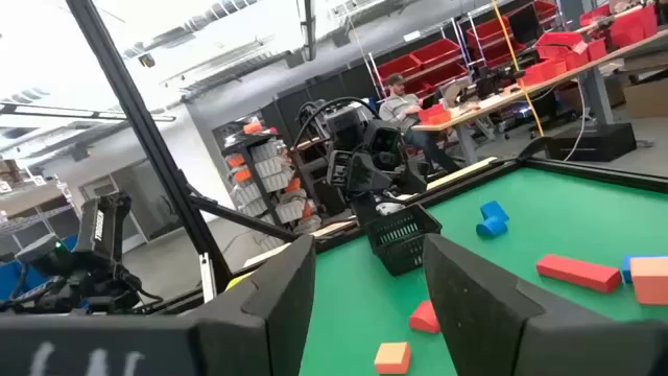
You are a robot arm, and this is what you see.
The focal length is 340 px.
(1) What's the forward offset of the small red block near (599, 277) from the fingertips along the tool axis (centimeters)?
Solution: approx. 18.2 cm
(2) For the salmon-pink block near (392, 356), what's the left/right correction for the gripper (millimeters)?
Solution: right: 47 mm
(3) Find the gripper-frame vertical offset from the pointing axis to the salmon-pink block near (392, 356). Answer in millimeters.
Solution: down: 222 mm
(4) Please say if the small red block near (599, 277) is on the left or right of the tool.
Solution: right
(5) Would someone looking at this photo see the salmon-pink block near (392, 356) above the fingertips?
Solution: no
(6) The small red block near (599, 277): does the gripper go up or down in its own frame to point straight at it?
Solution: down
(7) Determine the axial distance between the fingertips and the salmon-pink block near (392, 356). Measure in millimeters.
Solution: approx. 164 mm
